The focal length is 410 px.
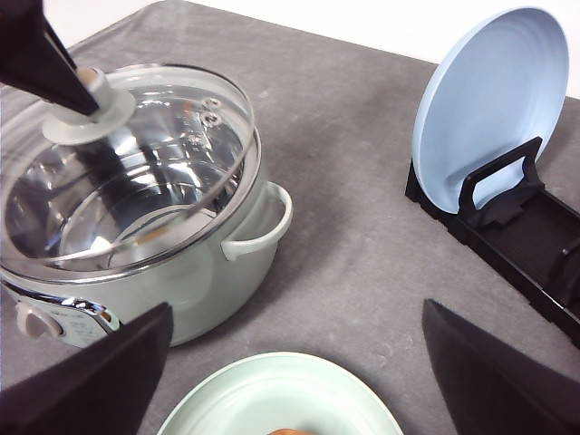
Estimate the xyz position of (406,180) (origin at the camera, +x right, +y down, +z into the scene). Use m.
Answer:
(0.133, -0.044, 0.504)

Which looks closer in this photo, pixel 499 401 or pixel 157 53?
pixel 499 401

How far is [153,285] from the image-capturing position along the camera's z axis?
298 mm

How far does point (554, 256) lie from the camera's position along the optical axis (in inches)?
16.18

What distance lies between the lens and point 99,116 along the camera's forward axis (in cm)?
30.4

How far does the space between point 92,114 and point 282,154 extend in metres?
0.283

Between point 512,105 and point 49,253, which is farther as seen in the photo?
point 512,105

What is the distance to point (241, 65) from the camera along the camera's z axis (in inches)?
27.85

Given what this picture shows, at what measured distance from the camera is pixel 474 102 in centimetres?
40.7

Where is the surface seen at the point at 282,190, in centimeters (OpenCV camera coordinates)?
(-1.3, -2.1, 33.9)

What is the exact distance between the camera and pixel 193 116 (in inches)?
16.33

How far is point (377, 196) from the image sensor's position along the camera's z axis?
1.614ft

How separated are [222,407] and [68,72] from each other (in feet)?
0.904

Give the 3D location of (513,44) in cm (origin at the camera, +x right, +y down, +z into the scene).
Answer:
(20.3, -16.2, 38.9)

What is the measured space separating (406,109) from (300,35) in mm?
288

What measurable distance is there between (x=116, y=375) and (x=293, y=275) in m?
0.339

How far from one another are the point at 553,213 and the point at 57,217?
51.7cm

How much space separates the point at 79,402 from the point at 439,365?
0.288 ft

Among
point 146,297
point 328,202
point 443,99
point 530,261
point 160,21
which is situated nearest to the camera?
point 146,297

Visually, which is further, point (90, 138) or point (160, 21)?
point (160, 21)

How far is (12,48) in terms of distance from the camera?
23.8 centimetres

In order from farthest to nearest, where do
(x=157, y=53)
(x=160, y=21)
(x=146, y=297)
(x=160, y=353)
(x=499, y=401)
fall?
1. (x=160, y=21)
2. (x=157, y=53)
3. (x=146, y=297)
4. (x=160, y=353)
5. (x=499, y=401)

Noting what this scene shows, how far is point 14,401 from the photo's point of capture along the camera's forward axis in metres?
0.072
